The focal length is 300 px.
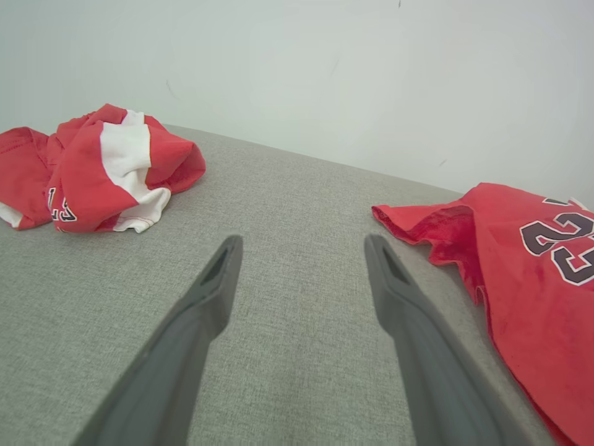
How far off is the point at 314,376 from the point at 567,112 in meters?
0.71

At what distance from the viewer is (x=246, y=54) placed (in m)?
0.57

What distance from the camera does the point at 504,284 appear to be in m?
0.24

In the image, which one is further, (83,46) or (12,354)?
(83,46)

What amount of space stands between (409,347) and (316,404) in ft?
0.43

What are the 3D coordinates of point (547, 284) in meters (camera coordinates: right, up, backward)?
(0.249, -0.061, -0.281)

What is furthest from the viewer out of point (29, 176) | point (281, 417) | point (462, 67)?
point (462, 67)

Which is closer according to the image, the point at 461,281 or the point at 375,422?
the point at 375,422

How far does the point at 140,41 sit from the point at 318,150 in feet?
1.35

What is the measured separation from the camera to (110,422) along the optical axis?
50mm

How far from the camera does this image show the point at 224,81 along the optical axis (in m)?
0.60

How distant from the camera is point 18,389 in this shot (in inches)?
5.98

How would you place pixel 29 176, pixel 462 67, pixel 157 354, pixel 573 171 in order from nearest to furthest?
pixel 157 354 < pixel 29 176 < pixel 462 67 < pixel 573 171

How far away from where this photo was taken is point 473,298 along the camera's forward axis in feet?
0.82

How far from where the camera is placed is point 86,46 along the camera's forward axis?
593 mm

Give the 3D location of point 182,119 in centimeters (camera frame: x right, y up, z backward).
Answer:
(-24.7, 22.2, -64.7)

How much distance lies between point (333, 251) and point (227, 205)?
117 mm

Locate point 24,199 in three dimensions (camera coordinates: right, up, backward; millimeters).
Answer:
(-230, 20, -244)

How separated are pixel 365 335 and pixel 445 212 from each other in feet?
0.50

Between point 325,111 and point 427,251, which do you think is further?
point 325,111

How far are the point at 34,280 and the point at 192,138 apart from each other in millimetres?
307

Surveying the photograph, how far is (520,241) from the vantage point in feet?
1.06

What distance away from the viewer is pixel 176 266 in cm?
23.0
